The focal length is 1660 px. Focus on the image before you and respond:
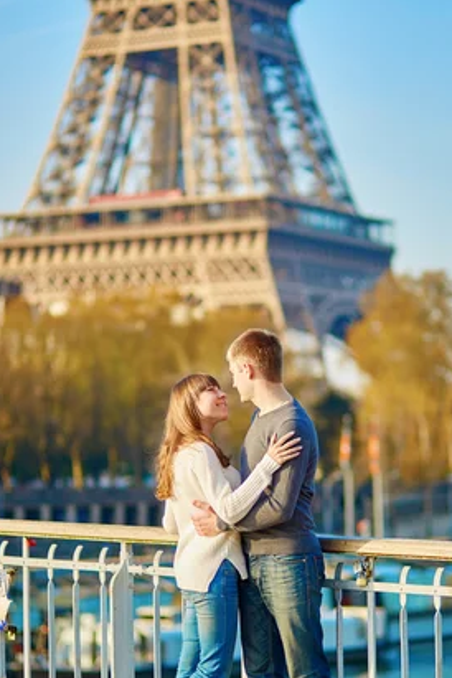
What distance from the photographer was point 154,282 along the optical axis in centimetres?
7196

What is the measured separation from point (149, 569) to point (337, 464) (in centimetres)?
6043

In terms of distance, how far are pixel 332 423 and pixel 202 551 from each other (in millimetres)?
61388

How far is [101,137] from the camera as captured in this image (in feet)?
244

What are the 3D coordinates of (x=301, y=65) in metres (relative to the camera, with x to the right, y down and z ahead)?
(3.46, -12.62, 77.11)

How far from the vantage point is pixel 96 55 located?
74984 mm

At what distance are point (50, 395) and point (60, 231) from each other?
62.8 ft

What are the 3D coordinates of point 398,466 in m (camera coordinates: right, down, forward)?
(6.48, 4.78, 62.43)

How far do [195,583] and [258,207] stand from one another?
6477cm

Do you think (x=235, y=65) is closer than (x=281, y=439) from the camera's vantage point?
No

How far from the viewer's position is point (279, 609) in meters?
6.70

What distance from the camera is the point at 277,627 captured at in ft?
22.5

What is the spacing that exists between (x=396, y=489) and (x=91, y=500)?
13.9 m

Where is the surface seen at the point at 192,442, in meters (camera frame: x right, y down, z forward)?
(-0.14, 0.42, 6.77)

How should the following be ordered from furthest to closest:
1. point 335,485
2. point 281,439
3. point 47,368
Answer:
1. point 335,485
2. point 47,368
3. point 281,439

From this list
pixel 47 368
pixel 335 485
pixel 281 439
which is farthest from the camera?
pixel 335 485

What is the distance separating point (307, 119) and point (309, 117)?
0.13m

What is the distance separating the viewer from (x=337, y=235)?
74.4 m

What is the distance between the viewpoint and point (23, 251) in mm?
74204

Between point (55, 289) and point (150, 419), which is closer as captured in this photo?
point (150, 419)

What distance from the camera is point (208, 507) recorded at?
6738 mm

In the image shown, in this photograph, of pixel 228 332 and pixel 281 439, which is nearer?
pixel 281 439

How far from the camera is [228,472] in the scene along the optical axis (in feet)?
22.4
